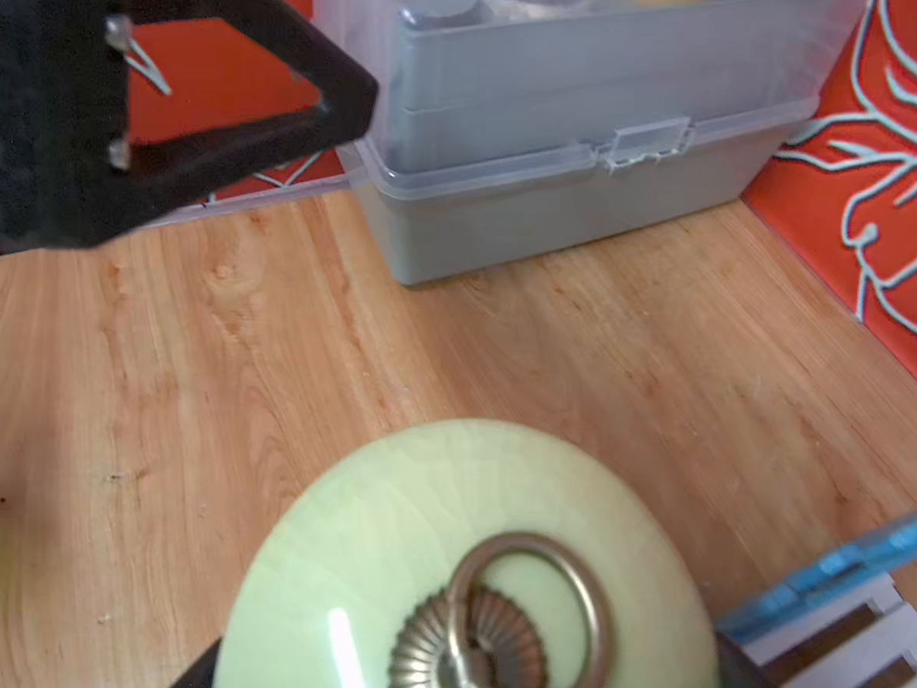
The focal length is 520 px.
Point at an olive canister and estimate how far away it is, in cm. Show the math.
Position in the image: (466, 523)
Endpoints: (227, 630), (711, 630)
Span in pixels = 711 - 227 = 484 px
True span ≈ 7.3 cm
Distance = focal length * true span / span in pixels = 520 * 7.3 / 484 = 7.8 cm
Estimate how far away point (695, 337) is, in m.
0.471
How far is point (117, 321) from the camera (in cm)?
40.1
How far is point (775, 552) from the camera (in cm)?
37.1
